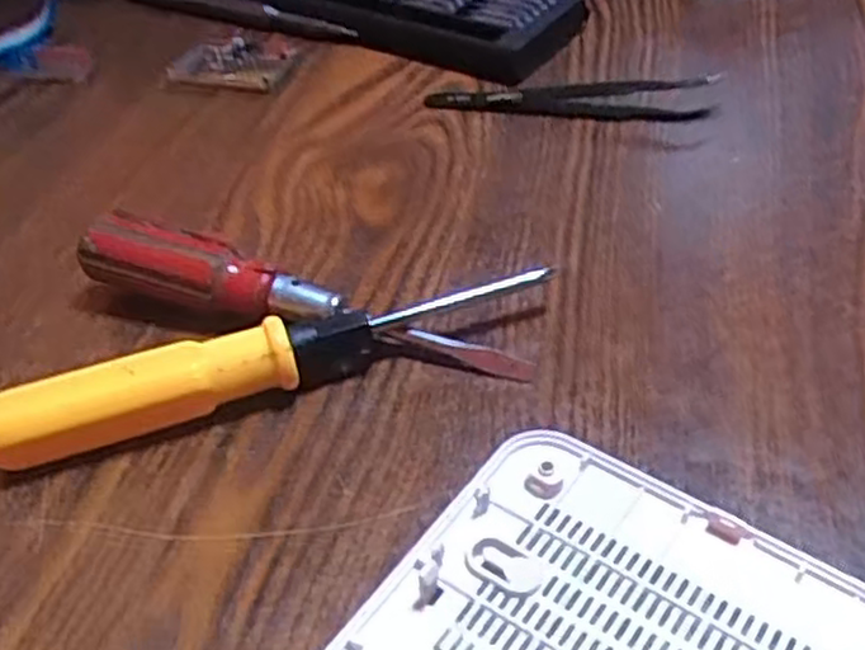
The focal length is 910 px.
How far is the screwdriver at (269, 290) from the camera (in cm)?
26.1
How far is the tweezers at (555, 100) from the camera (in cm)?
35.3
